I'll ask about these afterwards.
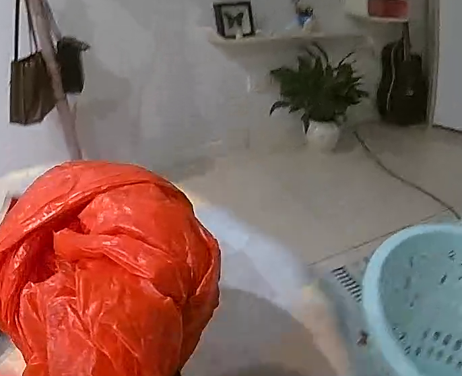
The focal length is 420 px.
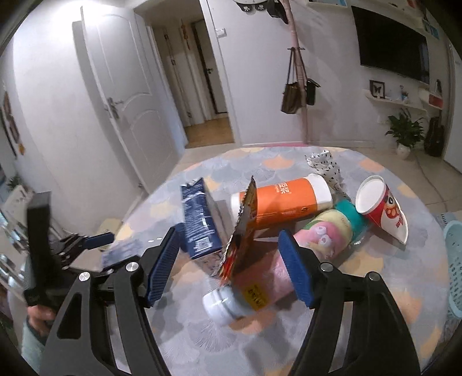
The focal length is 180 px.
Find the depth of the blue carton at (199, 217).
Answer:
around 0.20 meters
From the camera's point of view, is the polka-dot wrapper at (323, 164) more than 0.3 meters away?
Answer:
no
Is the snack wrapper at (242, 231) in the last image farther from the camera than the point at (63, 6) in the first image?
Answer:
no
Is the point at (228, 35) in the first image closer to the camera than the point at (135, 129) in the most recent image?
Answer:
no
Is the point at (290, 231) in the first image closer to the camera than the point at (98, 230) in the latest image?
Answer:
no
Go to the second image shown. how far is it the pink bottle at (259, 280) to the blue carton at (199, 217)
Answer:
around 0.10 meters
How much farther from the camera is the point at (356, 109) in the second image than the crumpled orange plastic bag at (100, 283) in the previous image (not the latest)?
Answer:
1.23 meters
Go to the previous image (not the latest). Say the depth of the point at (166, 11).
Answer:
around 1.73 meters
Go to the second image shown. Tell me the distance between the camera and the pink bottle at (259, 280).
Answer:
around 0.14 meters
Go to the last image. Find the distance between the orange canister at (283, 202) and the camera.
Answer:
around 0.19 meters
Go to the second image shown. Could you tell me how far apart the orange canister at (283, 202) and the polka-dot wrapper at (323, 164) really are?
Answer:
around 0.07 meters
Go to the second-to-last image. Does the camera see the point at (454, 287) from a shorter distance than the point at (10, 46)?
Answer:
yes
